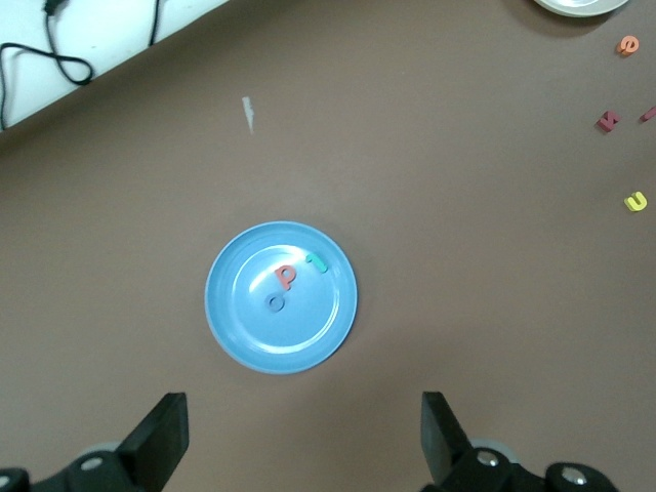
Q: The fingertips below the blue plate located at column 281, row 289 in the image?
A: Yes.
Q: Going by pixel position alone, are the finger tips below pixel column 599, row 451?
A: No.
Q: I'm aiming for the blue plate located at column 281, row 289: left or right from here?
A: Left.
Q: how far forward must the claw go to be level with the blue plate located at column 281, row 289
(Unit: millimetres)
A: 371 mm.
